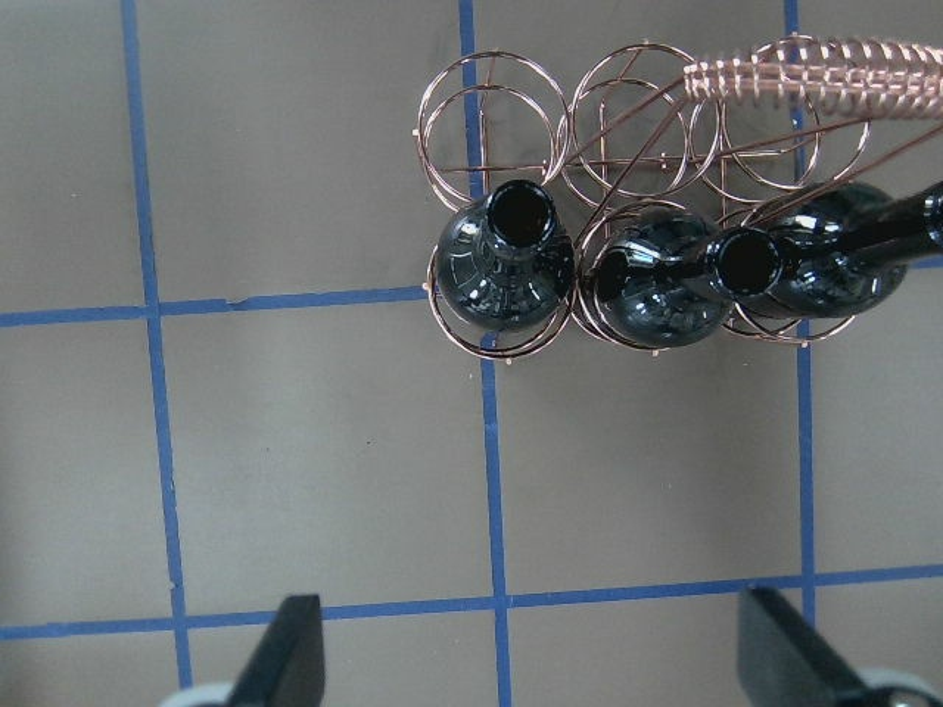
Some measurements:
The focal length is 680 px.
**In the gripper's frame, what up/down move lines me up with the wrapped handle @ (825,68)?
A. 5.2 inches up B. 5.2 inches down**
A

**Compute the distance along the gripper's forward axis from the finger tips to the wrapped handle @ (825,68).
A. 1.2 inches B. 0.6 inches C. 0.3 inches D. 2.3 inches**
A

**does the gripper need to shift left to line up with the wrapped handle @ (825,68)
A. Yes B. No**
B

